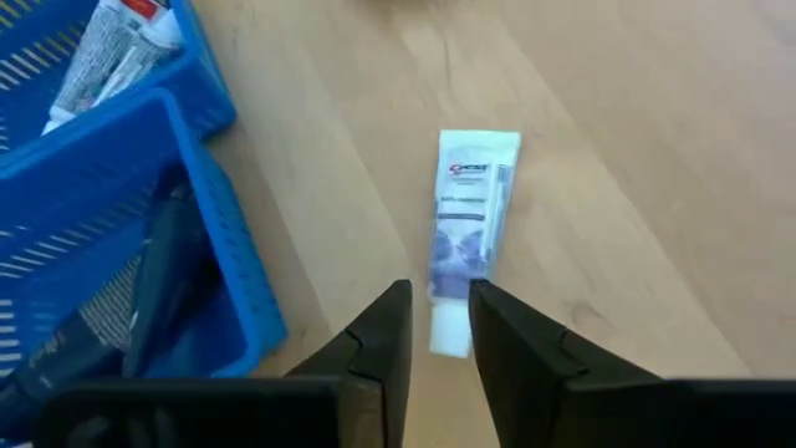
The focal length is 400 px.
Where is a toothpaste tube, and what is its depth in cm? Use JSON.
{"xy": [479, 153], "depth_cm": 18.0}
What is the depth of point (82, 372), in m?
0.17
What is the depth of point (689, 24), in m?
0.18
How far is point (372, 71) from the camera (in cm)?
20.8
